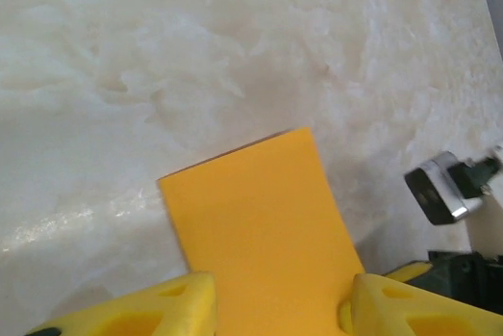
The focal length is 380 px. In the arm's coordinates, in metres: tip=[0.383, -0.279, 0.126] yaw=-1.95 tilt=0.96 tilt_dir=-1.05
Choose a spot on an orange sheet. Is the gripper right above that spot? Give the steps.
Orange sheet: pixel (256, 218)
Going straight down, the gripper lands at: (127, 270)
Gap right in the picture ≈ 0.067 m
Gap up in the picture ≈ 0.027 m
Picture right, in the arm's axes = (cos(yaw), sin(yaw)) = (cos(-1.95), sin(-1.95)) = (-0.370, -0.929)
Picture up, in the arm's axes = (-sin(yaw), cos(yaw)) = (0.929, -0.370)
Move = gap right × picture right + gap up × picture up = 0.067 × (-0.370, -0.929) + 0.027 × (0.929, -0.370) = (0.000, -0.072) m
Target = tip + move = (0.383, -0.279) + (0.000, -0.072) = (0.383, -0.351) m
Distance to move = √(0.000² + (-0.072)²) = 0.072 m
Lined up (within 0.02 m)? 0.072 ≥ 0.02, so no
